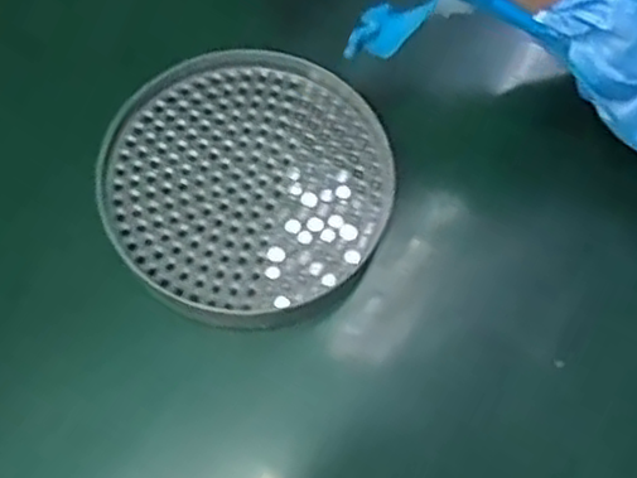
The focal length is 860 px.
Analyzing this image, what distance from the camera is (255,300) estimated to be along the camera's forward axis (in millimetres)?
326

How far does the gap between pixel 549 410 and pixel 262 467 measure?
109 mm

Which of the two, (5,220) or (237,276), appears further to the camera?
(5,220)

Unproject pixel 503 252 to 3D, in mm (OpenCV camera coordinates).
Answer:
(75, 6, 350)

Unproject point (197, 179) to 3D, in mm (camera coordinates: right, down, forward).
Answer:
(-49, -24, 345)

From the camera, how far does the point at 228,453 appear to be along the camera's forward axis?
1.034 feet

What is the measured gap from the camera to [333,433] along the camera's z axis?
1.043 feet

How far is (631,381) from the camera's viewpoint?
1.087 ft

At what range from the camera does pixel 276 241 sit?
33.6cm

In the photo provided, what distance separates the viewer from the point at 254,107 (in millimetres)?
360

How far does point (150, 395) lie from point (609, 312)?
18.5cm

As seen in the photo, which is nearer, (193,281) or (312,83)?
(193,281)

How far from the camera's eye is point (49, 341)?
0.35m

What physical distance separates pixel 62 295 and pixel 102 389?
4.8cm

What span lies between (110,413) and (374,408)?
10.2 cm

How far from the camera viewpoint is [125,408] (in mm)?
333

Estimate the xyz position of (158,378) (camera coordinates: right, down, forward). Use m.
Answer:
(-0.063, 0.055, 0.336)

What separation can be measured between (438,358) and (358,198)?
7.0 centimetres

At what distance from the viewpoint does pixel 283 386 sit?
32.2 centimetres

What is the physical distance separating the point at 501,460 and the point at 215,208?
0.14 metres
